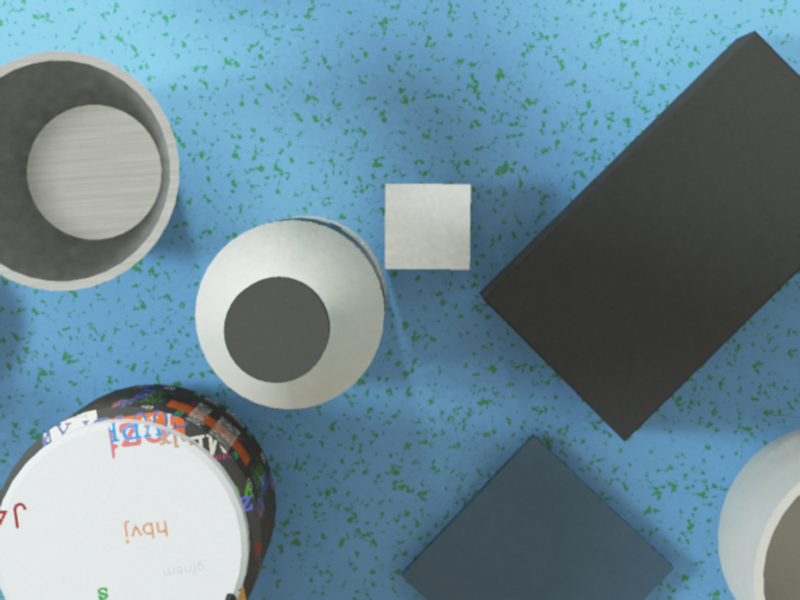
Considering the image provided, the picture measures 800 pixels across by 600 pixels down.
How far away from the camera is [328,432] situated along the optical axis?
3.348 ft

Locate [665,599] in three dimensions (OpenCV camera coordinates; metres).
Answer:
(0.098, 0.111, 1.023)

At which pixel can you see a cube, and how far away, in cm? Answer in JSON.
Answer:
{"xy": [427, 226], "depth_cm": 98.7}

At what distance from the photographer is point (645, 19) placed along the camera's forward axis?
3.327ft

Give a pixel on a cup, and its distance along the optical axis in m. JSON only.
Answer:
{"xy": [80, 170], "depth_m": 1.013}

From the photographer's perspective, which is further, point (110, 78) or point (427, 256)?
point (427, 256)

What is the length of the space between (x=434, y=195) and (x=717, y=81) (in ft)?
0.356

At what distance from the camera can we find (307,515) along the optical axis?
102.2 cm

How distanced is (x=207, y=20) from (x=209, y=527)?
0.214 m

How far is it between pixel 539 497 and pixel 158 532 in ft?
0.574

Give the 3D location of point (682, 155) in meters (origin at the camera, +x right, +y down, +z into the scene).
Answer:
(0.098, -0.050, 0.960)

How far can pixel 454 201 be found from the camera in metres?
0.987

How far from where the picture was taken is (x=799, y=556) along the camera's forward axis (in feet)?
3.340

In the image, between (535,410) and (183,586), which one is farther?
(535,410)

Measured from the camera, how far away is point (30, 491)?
2.928 ft

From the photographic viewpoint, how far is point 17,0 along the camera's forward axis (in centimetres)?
101.4

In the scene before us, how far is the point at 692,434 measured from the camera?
3.348ft

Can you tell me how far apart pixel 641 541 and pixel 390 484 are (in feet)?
0.310
